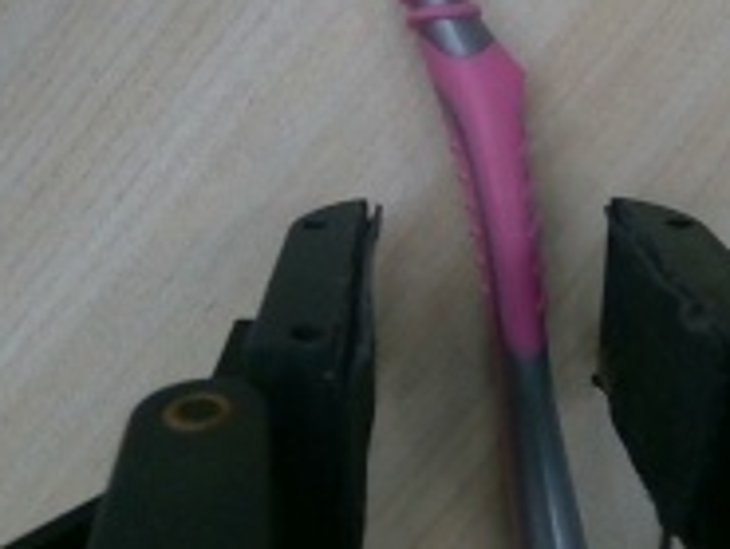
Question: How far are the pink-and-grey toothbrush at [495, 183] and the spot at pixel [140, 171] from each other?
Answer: Straight line: 5 centimetres.

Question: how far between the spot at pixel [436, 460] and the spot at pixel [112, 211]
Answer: They're about 6 centimetres apart.

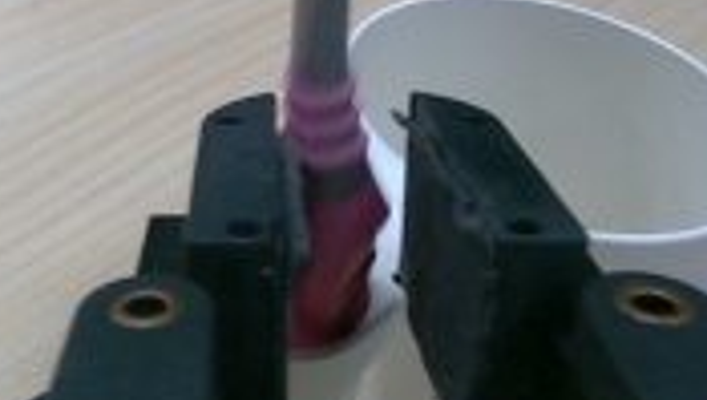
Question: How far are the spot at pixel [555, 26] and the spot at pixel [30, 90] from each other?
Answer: Straight line: 19 centimetres.

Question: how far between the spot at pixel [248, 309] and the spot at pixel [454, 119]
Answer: They're about 4 centimetres apart.

